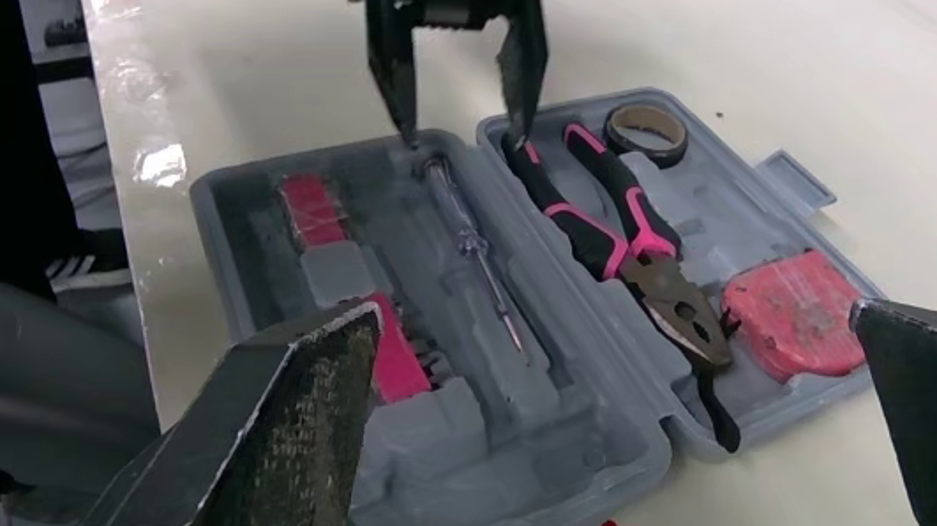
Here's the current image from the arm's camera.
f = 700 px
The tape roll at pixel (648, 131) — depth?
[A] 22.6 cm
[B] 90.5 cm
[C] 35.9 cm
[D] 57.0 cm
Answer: C
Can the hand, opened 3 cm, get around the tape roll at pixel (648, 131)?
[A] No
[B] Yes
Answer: A
